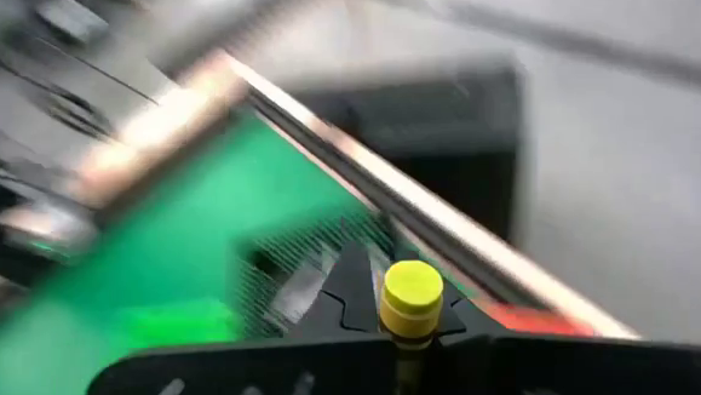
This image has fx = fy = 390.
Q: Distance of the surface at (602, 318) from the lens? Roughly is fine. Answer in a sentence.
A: The surface at (602, 318) appears at a camera distance of 29 cm.
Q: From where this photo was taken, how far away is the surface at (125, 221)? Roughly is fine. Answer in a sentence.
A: The depth of the surface at (125, 221) is 52 cm.
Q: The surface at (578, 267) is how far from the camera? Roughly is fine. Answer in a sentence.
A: Along the camera's viewing axis, the surface at (578, 267) is 115 cm out.
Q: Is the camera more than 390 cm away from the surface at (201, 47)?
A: No.
